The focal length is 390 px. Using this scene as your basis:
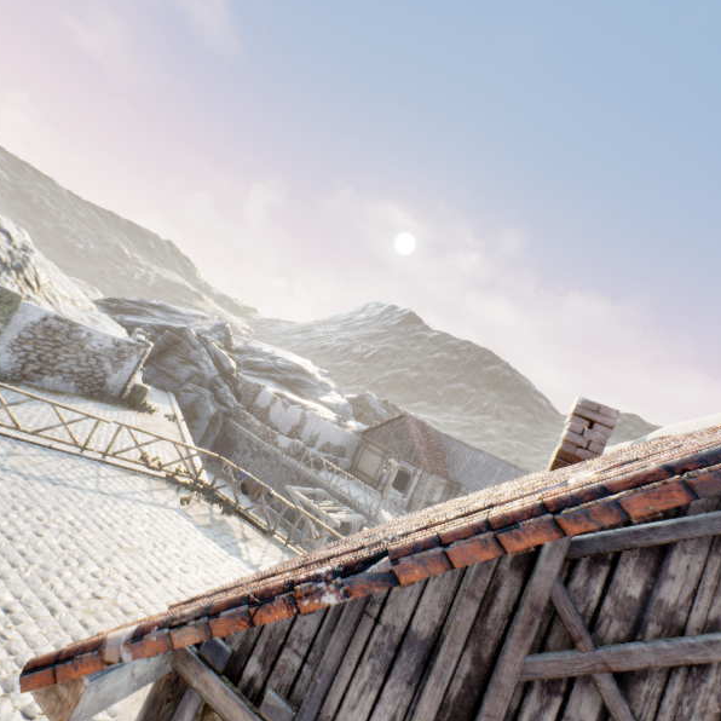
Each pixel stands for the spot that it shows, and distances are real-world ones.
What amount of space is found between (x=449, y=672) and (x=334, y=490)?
21.5 meters

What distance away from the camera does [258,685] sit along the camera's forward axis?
87.6 inches

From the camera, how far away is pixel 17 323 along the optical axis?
48.2ft

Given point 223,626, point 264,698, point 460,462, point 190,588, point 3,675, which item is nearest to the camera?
point 223,626

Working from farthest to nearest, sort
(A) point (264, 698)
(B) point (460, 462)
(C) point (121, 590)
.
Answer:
(B) point (460, 462), (C) point (121, 590), (A) point (264, 698)

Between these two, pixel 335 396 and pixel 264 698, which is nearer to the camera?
pixel 264 698

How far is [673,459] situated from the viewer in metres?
1.51

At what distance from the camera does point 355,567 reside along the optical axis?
160 centimetres

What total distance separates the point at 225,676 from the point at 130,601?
20.8 feet

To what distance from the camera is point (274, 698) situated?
7.00ft

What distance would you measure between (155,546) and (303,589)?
30.5 ft

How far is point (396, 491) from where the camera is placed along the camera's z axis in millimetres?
31858

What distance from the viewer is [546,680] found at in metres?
1.80

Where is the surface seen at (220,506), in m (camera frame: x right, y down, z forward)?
(-4.52, 4.75, 12.74)

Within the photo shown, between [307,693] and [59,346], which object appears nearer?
[307,693]

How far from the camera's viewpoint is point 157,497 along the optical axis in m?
11.5

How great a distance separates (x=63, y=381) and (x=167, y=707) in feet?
59.9

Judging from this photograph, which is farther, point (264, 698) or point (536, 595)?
point (264, 698)

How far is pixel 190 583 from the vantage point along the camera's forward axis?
835 centimetres

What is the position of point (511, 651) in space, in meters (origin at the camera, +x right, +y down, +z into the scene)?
(0.72, 1.39, 1.85)

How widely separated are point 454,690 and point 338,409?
128 feet

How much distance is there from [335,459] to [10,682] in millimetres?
23515

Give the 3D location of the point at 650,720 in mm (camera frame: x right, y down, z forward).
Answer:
(1238, 1539, 1646)
